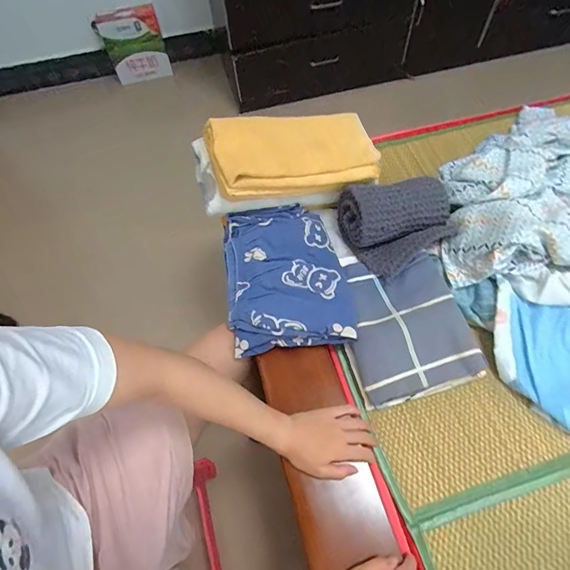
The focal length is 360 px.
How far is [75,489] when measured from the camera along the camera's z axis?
16.96 inches

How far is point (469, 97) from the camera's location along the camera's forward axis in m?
1.942

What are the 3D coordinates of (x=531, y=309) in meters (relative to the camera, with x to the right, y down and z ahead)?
(0.413, 0.040, 0.601)

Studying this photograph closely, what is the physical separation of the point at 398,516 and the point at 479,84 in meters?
2.152

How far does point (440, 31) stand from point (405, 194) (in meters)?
1.436

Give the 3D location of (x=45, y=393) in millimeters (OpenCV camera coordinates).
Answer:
(-172, 78, 258)

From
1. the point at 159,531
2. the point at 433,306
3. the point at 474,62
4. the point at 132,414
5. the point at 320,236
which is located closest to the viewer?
the point at 159,531

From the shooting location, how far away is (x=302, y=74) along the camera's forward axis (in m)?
1.607

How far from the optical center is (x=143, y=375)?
0.369 meters

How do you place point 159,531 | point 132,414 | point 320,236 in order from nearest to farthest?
point 159,531
point 132,414
point 320,236

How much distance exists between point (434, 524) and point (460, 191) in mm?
560

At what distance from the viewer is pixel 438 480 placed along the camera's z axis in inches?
20.68

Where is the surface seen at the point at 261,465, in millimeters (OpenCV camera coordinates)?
(-64, 503, 998)

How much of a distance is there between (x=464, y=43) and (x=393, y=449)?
1.925 meters

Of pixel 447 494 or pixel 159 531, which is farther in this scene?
pixel 447 494

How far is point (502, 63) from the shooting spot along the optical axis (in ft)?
6.003

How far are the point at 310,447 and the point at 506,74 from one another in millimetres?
2216

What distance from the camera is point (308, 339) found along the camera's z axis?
1.898 ft

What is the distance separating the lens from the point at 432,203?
0.651m

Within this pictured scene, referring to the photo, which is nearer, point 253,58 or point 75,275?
point 75,275

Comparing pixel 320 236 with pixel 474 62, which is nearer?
pixel 320 236

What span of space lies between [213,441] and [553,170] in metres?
1.027

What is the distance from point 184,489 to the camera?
0.487 m
